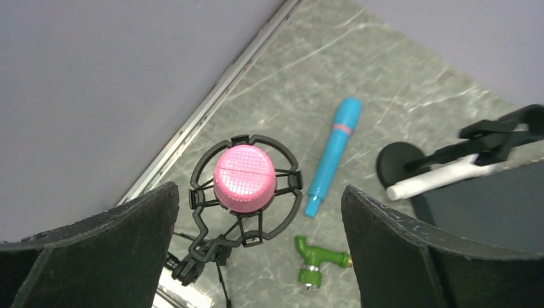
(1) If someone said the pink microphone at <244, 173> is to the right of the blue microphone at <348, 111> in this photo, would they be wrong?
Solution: yes
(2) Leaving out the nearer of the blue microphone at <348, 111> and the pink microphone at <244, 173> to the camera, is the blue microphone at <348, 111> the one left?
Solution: yes
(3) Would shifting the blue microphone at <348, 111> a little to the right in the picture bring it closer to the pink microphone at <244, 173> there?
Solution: no
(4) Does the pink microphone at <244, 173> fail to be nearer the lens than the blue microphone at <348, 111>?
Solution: no
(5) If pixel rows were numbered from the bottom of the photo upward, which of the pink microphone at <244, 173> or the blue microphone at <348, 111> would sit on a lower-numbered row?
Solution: the pink microphone
